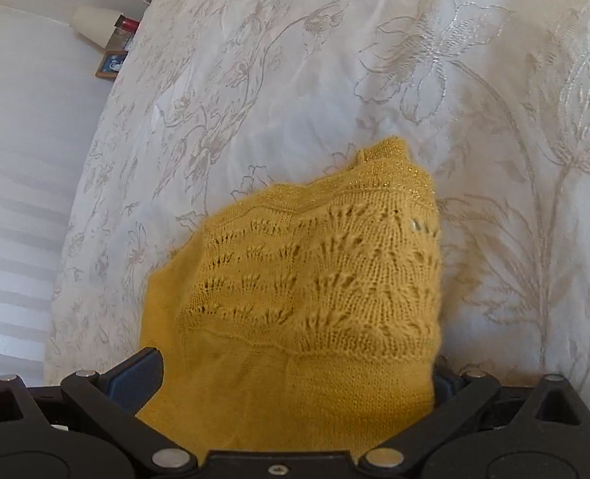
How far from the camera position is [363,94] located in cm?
15.0

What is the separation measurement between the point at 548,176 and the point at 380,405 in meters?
0.083

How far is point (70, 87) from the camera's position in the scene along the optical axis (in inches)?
55.06

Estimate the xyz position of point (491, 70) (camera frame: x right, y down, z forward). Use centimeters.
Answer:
(6.9, -6.1, 10.4)

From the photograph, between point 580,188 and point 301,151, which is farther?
point 301,151

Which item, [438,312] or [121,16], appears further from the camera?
[121,16]

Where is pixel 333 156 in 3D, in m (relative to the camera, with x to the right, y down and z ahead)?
(0.017, -0.038, 0.159)

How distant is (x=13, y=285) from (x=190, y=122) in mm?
1296

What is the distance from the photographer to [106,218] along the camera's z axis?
1.817 feet

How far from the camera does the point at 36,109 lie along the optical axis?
1.274 meters

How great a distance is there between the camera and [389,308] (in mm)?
101

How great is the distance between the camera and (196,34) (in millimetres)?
440

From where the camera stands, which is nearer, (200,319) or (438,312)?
(438,312)

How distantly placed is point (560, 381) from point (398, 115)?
110mm

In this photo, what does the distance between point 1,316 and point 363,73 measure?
1503 mm

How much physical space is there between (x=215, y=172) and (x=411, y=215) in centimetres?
16.5

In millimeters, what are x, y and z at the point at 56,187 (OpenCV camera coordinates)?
(-1015, -246, 1297)

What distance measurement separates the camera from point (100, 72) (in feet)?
4.855

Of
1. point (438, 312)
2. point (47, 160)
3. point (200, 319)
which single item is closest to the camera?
point (438, 312)

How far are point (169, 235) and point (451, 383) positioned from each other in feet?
0.795

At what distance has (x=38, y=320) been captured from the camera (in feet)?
3.719

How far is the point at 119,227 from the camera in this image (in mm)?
427

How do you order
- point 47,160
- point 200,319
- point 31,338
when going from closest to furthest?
point 200,319 → point 31,338 → point 47,160
